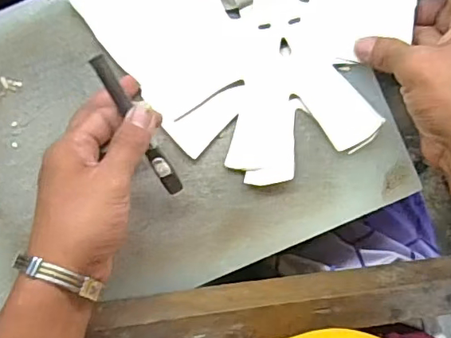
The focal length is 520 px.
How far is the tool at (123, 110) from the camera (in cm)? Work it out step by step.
Edge pixels: (94, 56), (177, 193)
Actual span across the line of sight ≈ 11.9 cm
Apparent span = √((177 − 94)² + (193 − 56)²) = 160 px
Depth = focal length × actual span ÷ apparent span = 520 × 11.9 ÷ 160 = 38.7 cm
